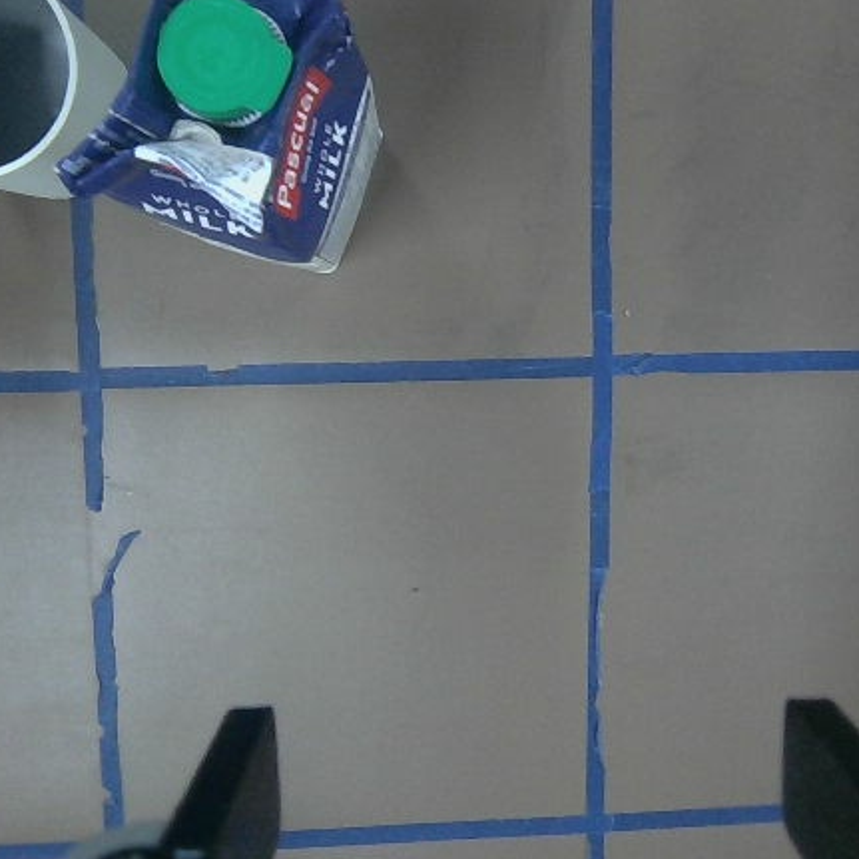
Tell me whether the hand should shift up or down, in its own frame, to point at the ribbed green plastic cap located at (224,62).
up
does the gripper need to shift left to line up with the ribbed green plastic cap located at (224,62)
yes
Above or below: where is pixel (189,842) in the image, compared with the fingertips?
below
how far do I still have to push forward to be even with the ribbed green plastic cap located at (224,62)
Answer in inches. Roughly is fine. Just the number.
4
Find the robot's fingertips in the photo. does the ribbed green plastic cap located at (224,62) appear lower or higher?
higher
